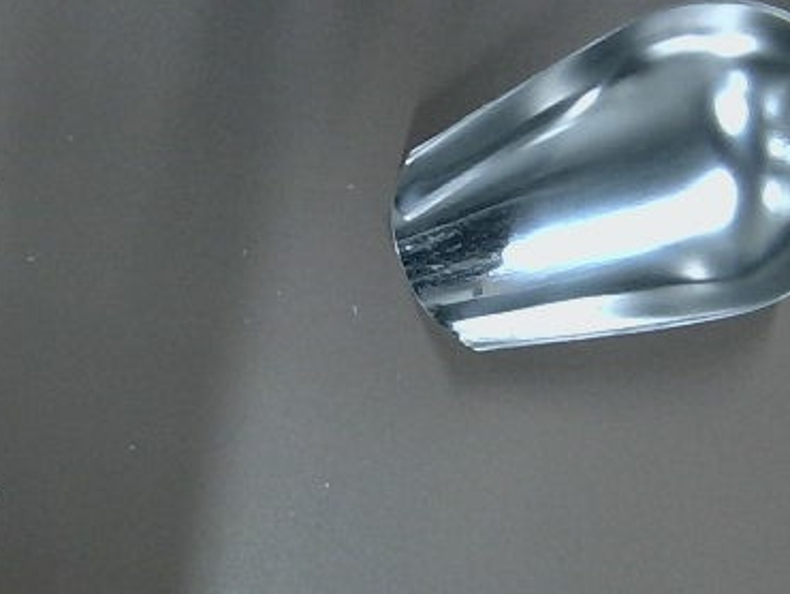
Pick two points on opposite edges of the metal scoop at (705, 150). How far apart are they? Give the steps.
True size ≈ 9.5 cm
Opposite edges: (680, 7), (734, 312)
Size in pixels = √((734 - 680)² + (312 - 7)²) = 310 px
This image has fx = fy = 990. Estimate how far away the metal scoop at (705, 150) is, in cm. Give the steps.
Depth = focal length · true size / size in pixels = 990 · 9.5 / 310 = 30.3 cm
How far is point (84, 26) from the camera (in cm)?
33.8
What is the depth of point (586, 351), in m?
0.34
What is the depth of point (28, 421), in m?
0.34
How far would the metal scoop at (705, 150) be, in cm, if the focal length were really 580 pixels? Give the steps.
Depth = focal length · true size / size in pixels = 580 · 9.5 / 310 = 17.8 cm
